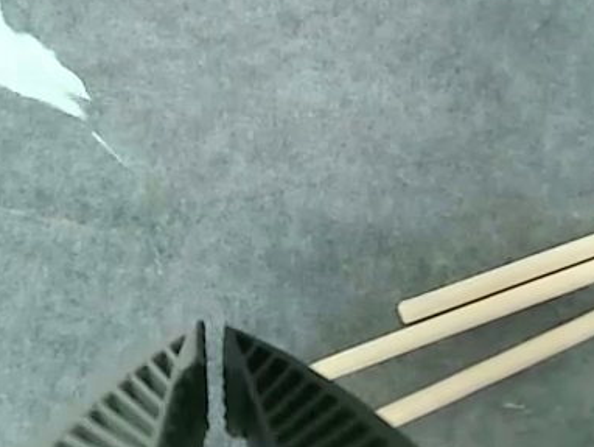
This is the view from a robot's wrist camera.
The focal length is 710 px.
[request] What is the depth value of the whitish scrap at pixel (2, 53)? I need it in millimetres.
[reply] Approx. 153 mm
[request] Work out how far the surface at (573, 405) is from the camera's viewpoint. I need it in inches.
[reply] Approx. 6.7 in
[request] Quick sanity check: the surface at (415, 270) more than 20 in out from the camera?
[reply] No
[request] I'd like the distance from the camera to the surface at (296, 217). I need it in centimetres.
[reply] Approx. 15.8 cm
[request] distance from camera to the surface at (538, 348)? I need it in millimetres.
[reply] Approx. 166 mm
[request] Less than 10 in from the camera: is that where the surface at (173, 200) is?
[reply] Yes
